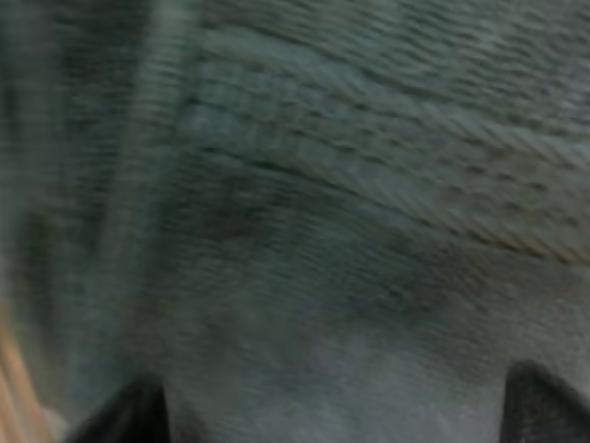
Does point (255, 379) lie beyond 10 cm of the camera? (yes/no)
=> yes
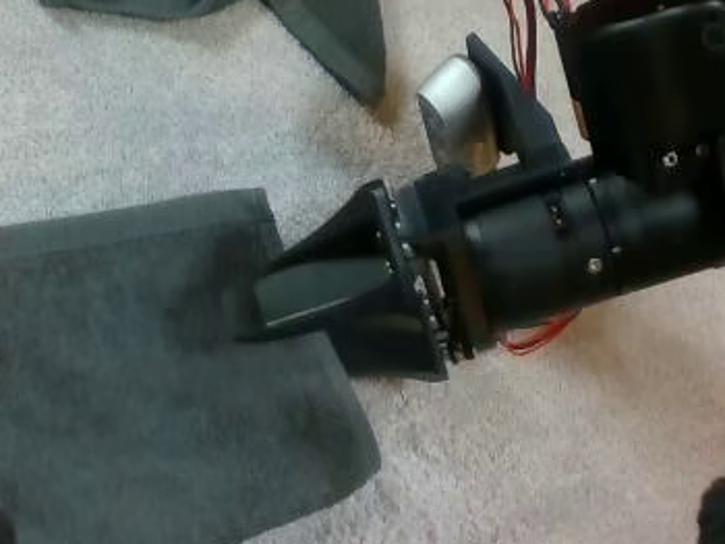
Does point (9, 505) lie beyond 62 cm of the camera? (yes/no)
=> no
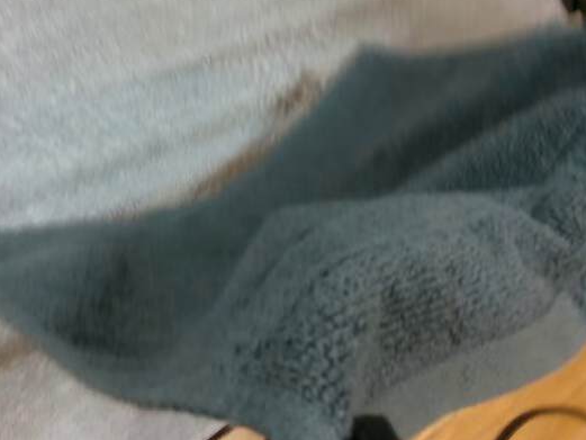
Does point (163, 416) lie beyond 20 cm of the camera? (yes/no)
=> yes
